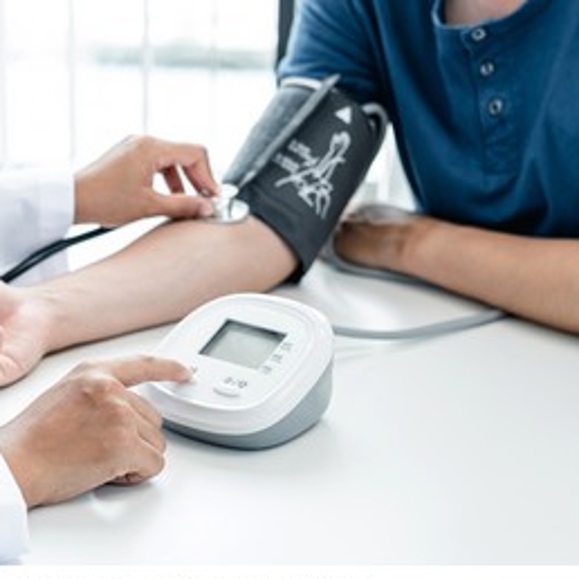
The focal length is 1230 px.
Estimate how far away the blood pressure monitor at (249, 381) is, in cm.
91.2
